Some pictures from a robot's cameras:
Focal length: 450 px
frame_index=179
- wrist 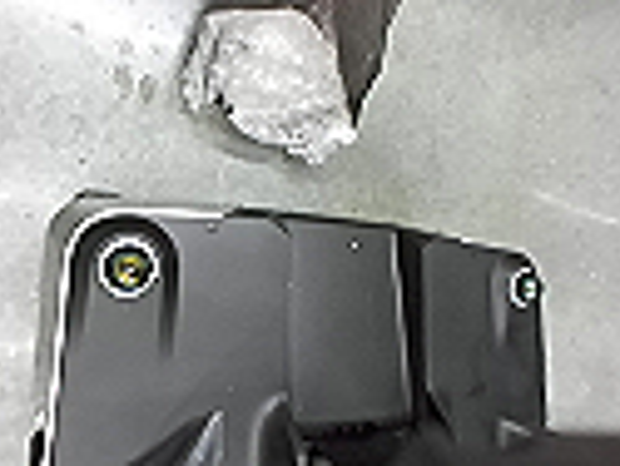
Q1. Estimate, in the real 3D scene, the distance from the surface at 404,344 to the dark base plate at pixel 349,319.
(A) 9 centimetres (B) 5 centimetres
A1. A

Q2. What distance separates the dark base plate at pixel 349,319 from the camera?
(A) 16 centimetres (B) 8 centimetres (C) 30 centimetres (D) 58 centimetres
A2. D

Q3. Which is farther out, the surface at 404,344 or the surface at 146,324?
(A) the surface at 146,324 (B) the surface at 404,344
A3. B

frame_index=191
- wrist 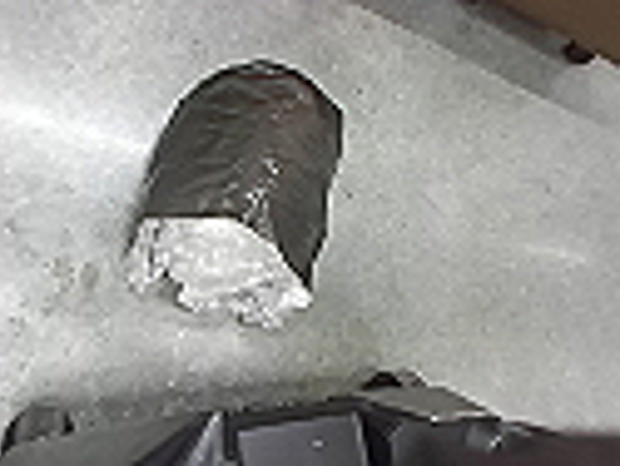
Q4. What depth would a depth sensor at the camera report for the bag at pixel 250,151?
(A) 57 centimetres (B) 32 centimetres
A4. A

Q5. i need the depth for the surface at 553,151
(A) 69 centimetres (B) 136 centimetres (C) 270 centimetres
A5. B

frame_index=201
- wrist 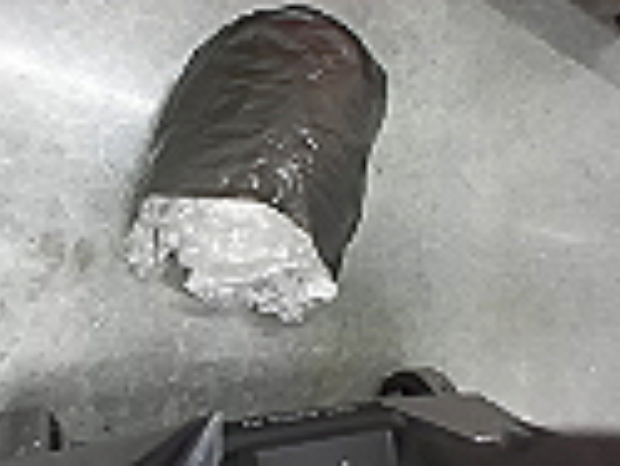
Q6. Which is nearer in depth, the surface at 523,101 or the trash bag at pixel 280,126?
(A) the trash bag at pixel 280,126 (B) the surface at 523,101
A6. A

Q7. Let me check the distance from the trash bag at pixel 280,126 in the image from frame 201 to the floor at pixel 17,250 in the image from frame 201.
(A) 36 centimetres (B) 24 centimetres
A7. A

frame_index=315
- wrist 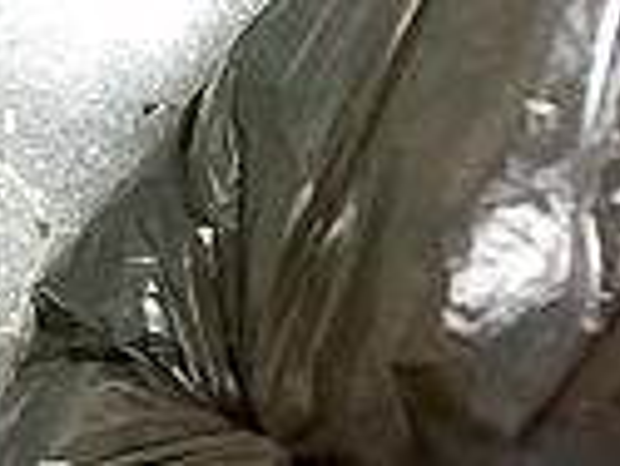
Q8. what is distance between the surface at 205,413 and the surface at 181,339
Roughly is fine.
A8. 2 centimetres

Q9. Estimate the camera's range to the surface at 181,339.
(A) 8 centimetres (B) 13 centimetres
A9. B

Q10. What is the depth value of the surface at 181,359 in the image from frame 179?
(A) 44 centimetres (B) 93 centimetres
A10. A

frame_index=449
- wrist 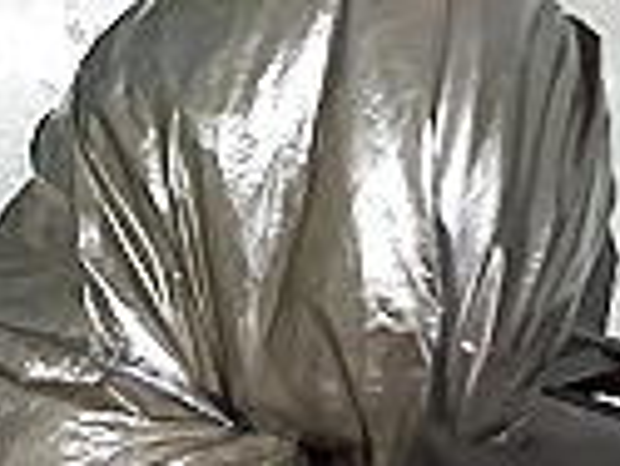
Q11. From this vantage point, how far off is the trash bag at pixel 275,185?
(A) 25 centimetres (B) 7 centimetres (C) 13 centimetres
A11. C

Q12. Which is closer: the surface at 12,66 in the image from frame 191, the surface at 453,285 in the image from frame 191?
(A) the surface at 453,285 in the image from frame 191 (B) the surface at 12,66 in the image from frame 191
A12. B

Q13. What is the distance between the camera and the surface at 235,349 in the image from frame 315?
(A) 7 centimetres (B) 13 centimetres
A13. B

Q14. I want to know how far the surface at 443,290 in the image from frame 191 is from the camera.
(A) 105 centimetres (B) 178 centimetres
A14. A

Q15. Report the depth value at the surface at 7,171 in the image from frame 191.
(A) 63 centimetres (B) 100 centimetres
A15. A

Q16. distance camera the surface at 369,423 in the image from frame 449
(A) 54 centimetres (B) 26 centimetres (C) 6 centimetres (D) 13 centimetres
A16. D

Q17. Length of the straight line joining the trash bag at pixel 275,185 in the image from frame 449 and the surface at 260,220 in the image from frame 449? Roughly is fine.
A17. 1 centimetre

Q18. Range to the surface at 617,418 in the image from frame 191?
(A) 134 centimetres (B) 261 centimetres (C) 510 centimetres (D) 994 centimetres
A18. A

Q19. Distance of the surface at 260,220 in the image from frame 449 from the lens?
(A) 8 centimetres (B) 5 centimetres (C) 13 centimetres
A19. C

